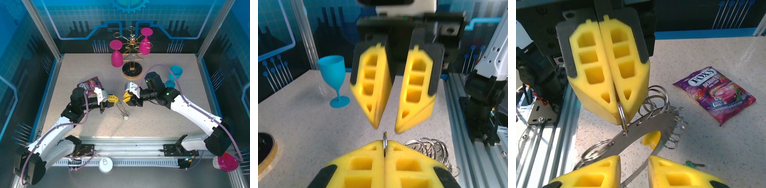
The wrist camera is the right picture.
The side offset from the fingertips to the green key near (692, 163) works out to 12 cm to the right.
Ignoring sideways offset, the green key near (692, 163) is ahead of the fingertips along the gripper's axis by 18 cm.
